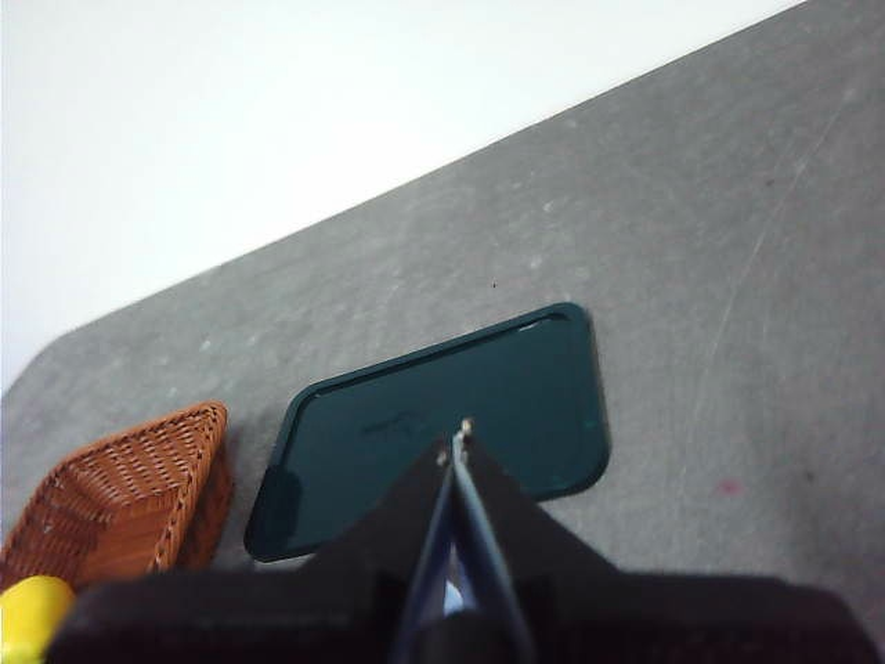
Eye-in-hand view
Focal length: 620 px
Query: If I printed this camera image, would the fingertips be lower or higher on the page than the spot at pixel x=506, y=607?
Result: In the camera image, the fingertips appear higher than the spot at pixel x=506, y=607.
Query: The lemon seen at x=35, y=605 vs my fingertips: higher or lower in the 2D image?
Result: The lemon seen at x=35, y=605 is lower in the 2D image.
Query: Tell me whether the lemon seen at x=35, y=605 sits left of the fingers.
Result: Yes
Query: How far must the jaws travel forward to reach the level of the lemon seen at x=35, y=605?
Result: Depth-wise, along the approach, the lemon seen at x=35, y=605 lies in front of the fingers by 21.8 centimeters.
